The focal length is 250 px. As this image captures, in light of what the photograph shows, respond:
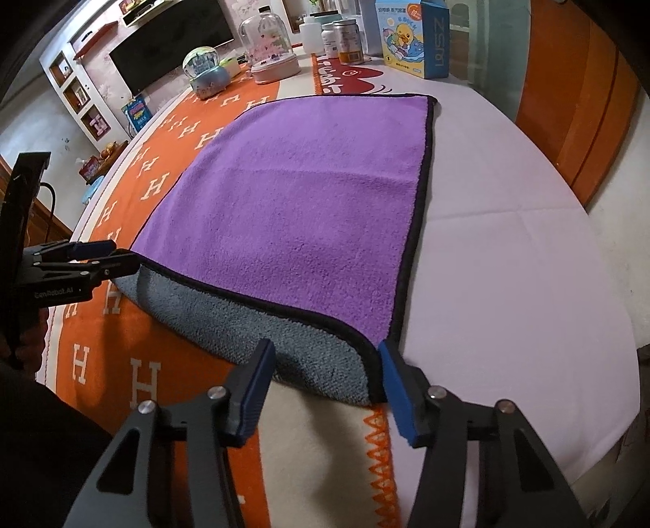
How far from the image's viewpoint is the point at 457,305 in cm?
13.7

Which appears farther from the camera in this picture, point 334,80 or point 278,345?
point 334,80

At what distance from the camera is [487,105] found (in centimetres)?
24.3

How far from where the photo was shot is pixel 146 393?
0.146m

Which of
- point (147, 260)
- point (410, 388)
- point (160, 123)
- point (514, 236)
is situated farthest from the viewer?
point (160, 123)

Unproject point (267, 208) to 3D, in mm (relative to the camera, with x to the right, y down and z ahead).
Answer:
(-49, -58, 196)

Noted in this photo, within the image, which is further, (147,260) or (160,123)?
(160,123)

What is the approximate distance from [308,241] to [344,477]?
0.152m

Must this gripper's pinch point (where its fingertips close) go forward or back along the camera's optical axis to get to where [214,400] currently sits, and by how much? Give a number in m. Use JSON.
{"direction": "back", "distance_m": 0.059}

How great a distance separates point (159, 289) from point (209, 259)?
53 mm

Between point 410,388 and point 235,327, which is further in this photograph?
point 235,327

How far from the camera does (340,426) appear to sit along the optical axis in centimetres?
11.9

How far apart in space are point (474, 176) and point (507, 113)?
0.285 metres

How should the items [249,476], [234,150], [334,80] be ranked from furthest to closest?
[334,80] > [234,150] > [249,476]

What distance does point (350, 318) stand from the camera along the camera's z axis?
0.462 ft

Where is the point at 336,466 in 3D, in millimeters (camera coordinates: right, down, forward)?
(6, 103, 108)

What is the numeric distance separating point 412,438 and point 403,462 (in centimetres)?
6.4

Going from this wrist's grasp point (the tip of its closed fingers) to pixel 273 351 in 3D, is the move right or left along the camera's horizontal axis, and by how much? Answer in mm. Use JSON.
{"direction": "left", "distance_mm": 27}

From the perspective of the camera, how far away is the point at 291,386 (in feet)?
0.442

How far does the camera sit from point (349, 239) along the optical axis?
0.167m

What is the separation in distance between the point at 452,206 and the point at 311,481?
211 millimetres

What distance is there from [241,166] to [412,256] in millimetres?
198

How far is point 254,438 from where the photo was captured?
122 mm

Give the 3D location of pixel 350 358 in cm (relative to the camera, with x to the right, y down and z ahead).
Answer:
(1.2, 3.9, 11.8)

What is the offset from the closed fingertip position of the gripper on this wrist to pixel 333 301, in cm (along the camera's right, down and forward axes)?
(0.3, -2.3, 1.8)

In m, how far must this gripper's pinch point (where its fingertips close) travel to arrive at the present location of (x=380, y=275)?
0.055

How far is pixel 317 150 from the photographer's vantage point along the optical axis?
0.224 meters
